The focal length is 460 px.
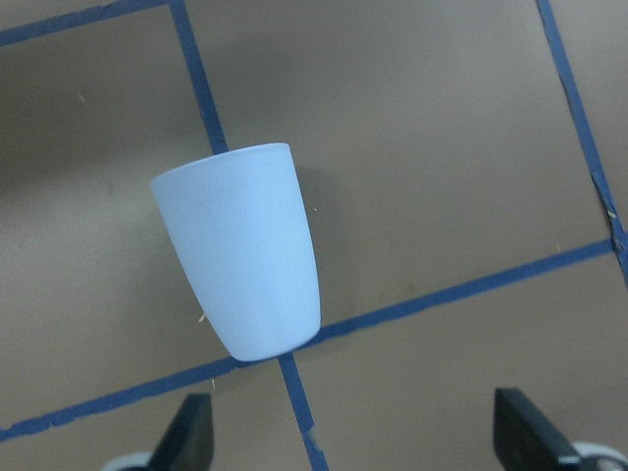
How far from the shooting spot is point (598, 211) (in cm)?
30.8

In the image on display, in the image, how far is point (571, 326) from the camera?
303 millimetres

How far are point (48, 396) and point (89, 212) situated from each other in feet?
0.382

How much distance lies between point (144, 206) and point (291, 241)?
115 millimetres

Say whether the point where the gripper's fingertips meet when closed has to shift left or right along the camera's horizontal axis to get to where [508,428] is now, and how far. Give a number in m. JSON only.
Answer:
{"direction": "right", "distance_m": 0.045}

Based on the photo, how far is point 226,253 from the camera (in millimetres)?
227

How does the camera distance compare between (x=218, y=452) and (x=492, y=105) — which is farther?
(x=492, y=105)

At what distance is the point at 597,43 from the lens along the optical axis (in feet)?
1.023

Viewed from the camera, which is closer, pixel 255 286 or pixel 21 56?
pixel 255 286

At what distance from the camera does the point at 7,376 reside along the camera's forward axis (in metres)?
0.278

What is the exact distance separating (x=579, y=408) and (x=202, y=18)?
0.357 m

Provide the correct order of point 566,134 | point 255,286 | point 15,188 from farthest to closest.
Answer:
point 566,134, point 15,188, point 255,286

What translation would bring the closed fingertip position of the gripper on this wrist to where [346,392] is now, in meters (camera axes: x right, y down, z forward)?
(0.008, 0.042, 0.131)

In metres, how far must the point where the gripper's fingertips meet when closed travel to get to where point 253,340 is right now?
0.087

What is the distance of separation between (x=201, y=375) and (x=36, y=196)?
0.498 ft

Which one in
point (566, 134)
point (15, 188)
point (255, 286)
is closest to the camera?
point (255, 286)

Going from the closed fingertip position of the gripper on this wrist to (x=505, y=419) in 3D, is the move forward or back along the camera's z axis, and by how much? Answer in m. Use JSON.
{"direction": "back", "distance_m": 0.025}

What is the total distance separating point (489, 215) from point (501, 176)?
28 millimetres

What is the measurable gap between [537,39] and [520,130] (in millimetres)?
65

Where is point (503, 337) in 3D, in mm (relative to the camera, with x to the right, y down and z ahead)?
(124, 66, 300)

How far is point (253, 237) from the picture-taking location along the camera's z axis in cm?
22.3

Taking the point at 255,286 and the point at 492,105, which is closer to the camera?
the point at 255,286

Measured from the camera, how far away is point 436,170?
0.301 meters

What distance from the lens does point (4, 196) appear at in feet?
0.925

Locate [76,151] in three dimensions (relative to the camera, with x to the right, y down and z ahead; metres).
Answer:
(-0.150, -0.054, 0.286)

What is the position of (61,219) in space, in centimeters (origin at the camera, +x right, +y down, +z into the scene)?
(-15.8, -1.1, 28.4)

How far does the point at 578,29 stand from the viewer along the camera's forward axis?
311 mm
